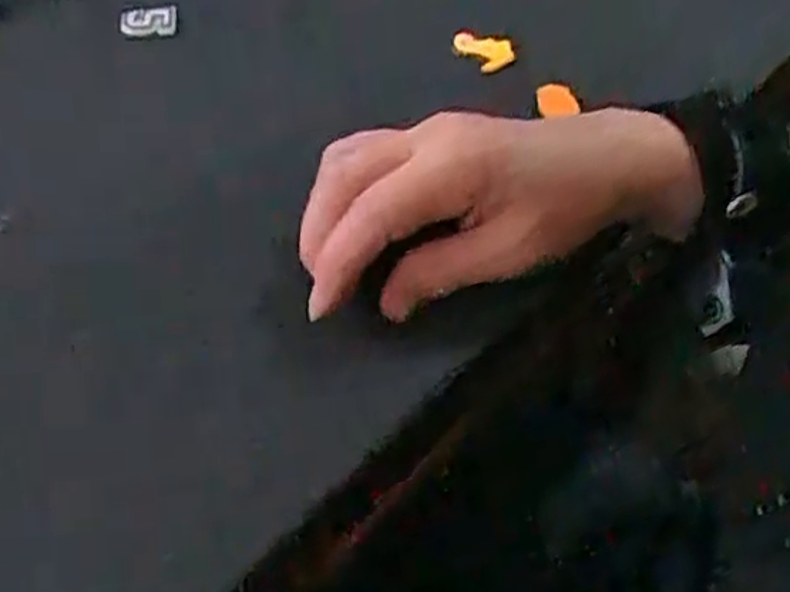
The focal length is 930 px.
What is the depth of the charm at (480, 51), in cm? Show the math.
Edges: (452, 47), (516, 58)
True size ≈ 3.2 cm
Size in pixels = √((516 − 452)² + (58 − 47)²) = 65 px
Distance = focal length × true size / size in pixels = 930 × 3.2 / 65 = 45.8 cm
